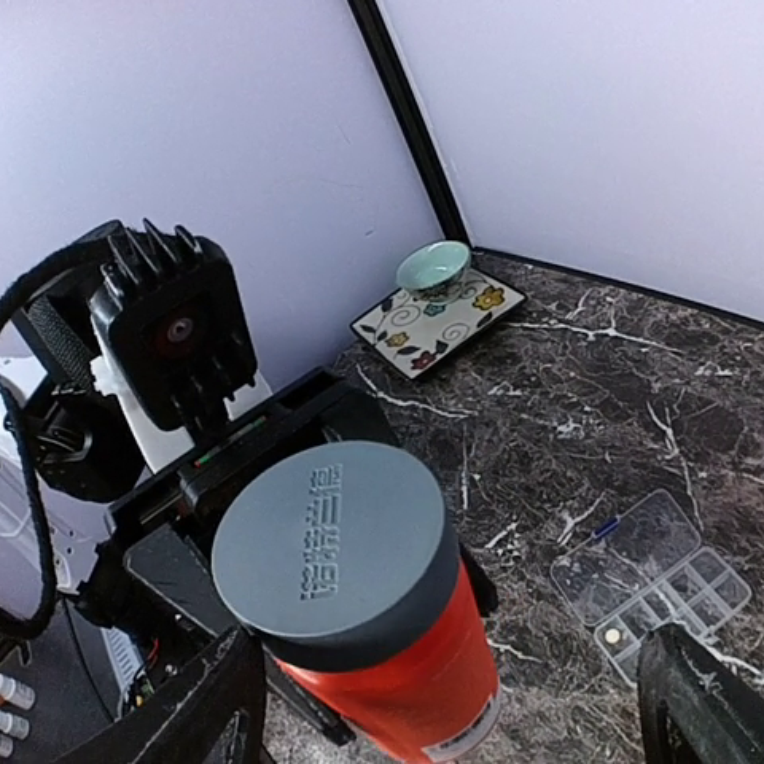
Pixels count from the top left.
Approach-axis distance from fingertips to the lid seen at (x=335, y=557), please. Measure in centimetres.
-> 1.3 cm
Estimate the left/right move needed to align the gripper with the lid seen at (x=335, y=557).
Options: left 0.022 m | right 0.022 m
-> left 0.022 m
